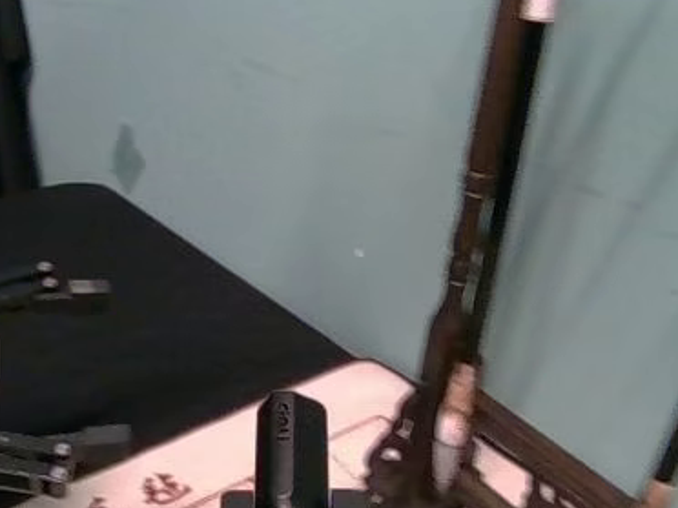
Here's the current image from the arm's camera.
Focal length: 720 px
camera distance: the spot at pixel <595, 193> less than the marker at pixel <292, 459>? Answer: no
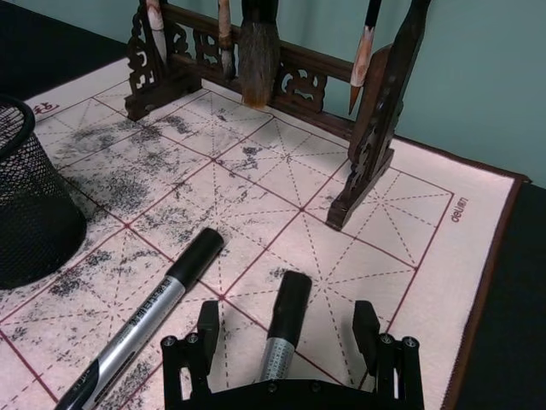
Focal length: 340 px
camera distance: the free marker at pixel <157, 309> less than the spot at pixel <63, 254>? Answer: yes
